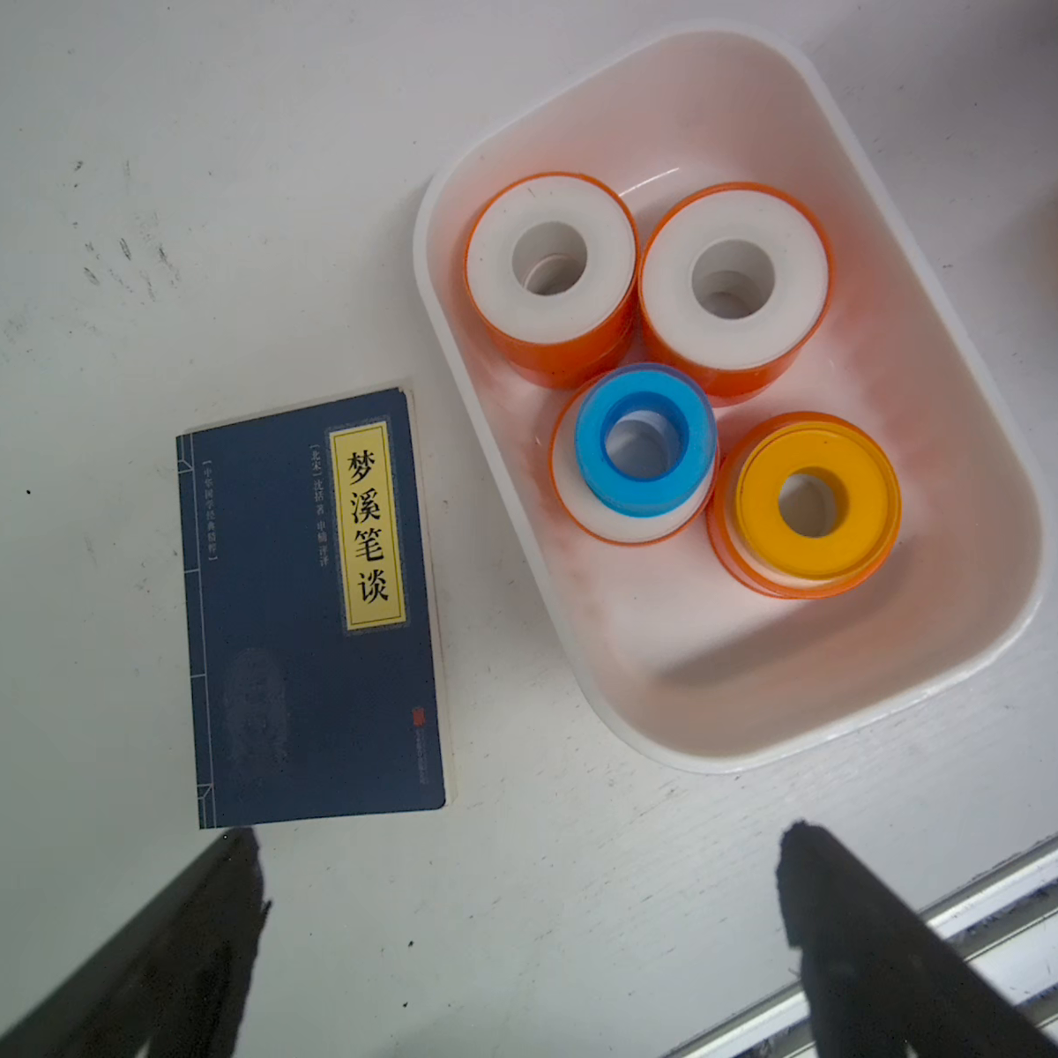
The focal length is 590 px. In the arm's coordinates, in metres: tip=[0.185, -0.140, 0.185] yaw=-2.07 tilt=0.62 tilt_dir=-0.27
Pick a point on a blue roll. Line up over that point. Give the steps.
Blue roll: at (644, 420)
Going straight down, the gripper lands at: (599, 694)
Offset right in the picture: about 0.023 m
Offset up in the picture: about 0.107 m
Picture right, in the arm's axes = (cos(yaw), sin(yaw)) = (cos(-2.07), sin(-2.07)) = (-0.479, -0.878)
Picture up, in the arm's axes = (-sin(yaw), cos(yaw)) = (0.878, -0.479)
Move = offset right * picture right + offset up * picture up = 0.023 * (-0.479, -0.878) + 0.107 * (0.878, -0.479) = (0.083, -0.071) m
New position = tip + move = (0.185, -0.140) + (0.083, -0.071) = (0.268, -0.211) m
Distance to move = sqrt(0.083^2 + (-0.071)^2) = 0.109 m
Lined up already (within 0.02 m)? 0.109 >= 0.02, so no
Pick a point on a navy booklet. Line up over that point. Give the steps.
Navy booklet: at (303, 526)
Going straight down, the gripper lands at: (599, 694)
Offset right in the picture: about -0.142 m
Offset up in the picture: about 0.073 m
Picture right, in the arm's axes = (cos(yaw), sin(yaw)) = (cos(-2.07), sin(-2.07)) = (-0.479, -0.878)
Picture up, in the arm's axes = (-sin(yaw), cos(yaw)) = (0.878, -0.479)
Move = offset right * picture right + offset up * picture up = -0.142 * (-0.479, -0.878) + 0.073 * (0.878, -0.479) = (0.132, 0.090) m
New position = tip + move = (0.185, -0.140) + (0.132, 0.090) = (0.317, -0.050) m
Distance to move = sqrt(0.132^2 + 0.090^2) = 0.160 m
Lined up already (within 0.02 m)? 0.160 >= 0.02, so no
